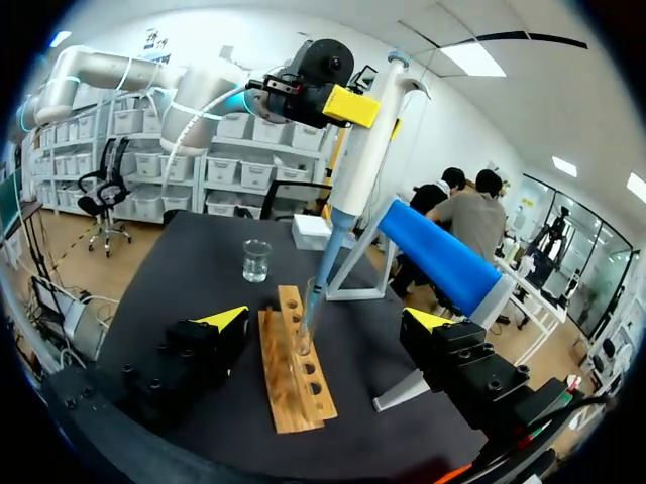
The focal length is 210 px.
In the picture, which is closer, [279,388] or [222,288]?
[279,388]

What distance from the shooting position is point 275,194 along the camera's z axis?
1.12 metres

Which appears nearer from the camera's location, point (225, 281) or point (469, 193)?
point (225, 281)

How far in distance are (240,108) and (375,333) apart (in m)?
0.52

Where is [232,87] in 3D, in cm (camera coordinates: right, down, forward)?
(-14.7, -23.0, 24.7)

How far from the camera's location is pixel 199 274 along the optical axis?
43.5 centimetres

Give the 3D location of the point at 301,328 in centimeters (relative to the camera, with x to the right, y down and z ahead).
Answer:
(-3.2, 11.1, 23.9)

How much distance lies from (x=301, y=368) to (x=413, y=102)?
3.07 meters

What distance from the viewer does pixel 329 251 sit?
190mm

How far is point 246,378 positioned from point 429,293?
217.7 centimetres

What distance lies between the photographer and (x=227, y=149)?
187.4 cm

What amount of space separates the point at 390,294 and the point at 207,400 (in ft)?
1.68

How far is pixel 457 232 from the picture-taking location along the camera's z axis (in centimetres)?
113.4

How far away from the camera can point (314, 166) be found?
2.27 meters

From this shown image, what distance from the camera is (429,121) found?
2.47 m

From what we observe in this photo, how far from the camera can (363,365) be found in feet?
1.12

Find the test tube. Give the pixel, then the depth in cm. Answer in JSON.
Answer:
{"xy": [302, 338], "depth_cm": 24.8}
